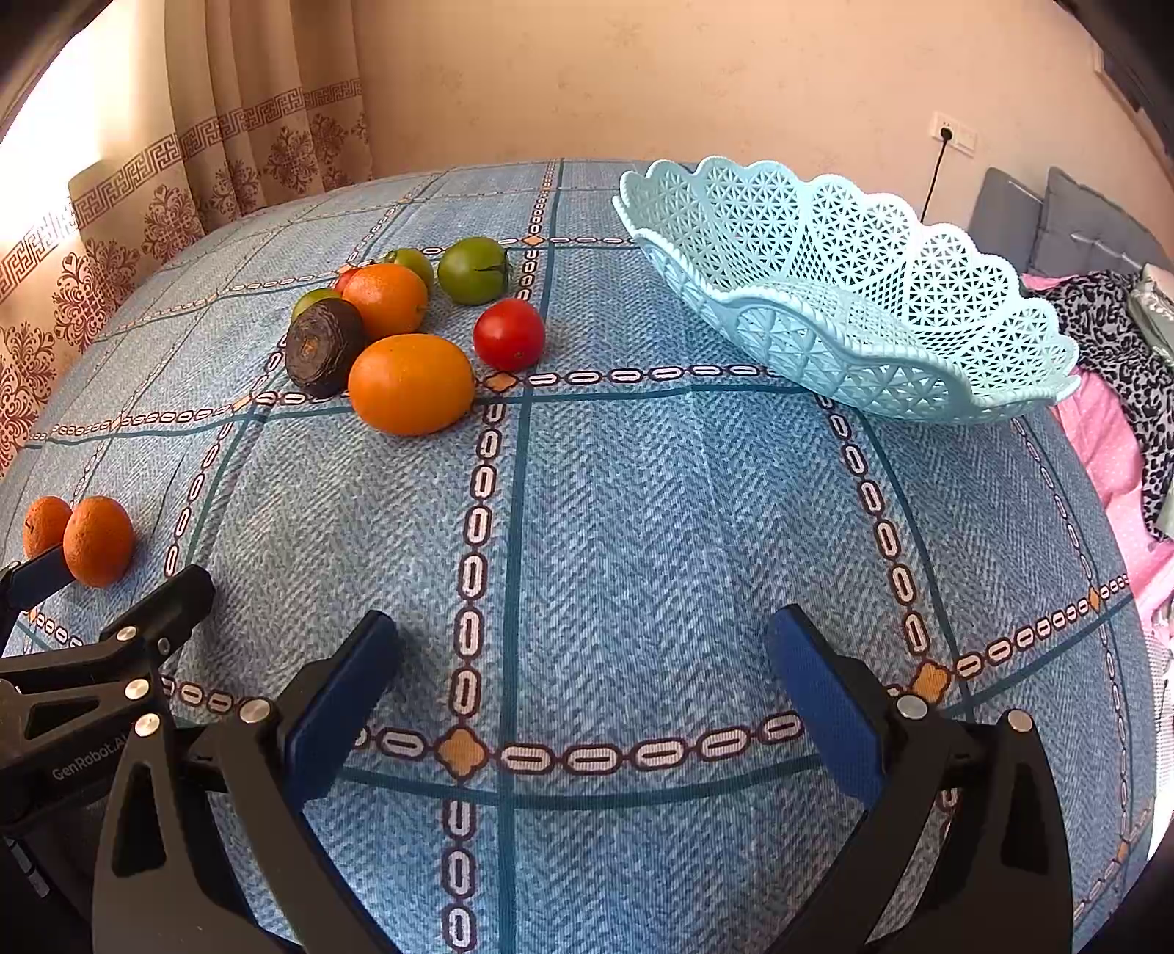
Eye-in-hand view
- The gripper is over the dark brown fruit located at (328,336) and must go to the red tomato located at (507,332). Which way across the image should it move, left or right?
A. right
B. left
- A
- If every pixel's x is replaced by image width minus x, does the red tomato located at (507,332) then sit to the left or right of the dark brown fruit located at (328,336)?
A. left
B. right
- A
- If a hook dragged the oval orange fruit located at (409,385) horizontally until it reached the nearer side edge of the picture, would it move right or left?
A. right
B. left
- B
